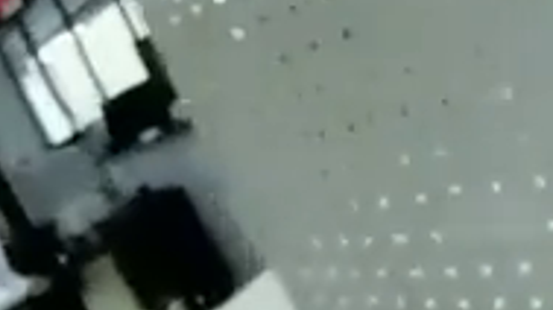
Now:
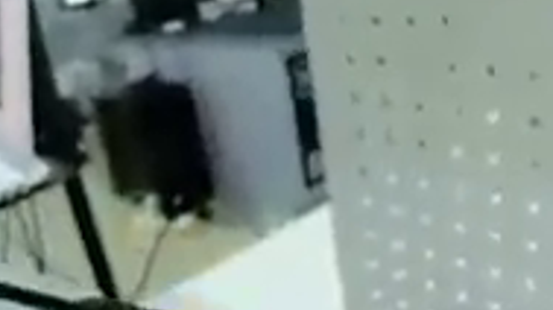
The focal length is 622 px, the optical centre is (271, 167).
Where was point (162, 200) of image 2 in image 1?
[185, 303]
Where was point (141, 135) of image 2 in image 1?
[147, 247]
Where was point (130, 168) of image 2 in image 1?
[147, 282]
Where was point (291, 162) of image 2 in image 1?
hidden
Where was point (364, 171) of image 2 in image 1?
[271, 183]
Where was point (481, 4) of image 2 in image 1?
out of view
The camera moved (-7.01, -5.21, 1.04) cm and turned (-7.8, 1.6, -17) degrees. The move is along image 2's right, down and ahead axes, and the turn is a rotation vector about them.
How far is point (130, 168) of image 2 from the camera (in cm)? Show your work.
Same point in image 1: (147, 282)
Lens distortion: small
Corrected for the turn = (147, 282) rotated by (7.8, -1.6, 17) degrees = (115, 154)
Disparity in x = 115 - 130 = -15 px
Pixels from centre = 115 - 271 = -156 px
Depth = (focal length * move right - pixels from centre * move ahead) / disparity = (622 * (-7.01) - (-156) * 1.04) / (-15) = (-4360.22 - (-162.24)) / (-15) = -4197.98 / (-15) = 279.9 cm
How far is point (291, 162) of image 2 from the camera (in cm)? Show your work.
Same point in image 1: hidden, so can't triangulate
Depth: about 241.3 cm
